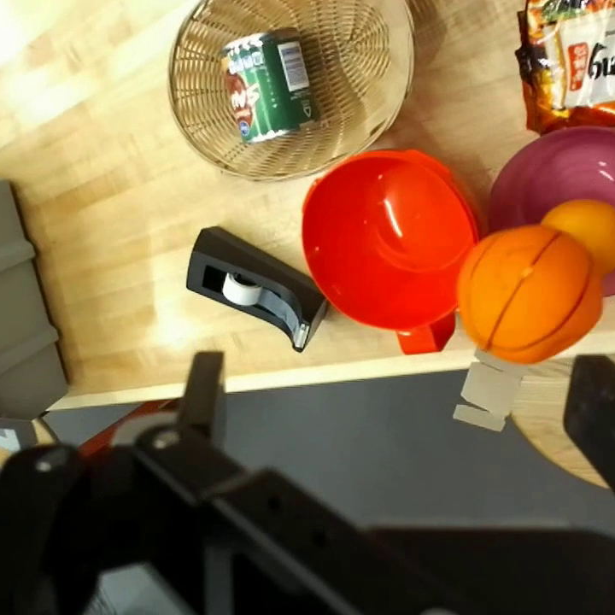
* **the green-labelled can at (268, 84) span across:** 63 millimetres.
* **estimated width of the black tape dispenser at (237, 276):** 60 millimetres.
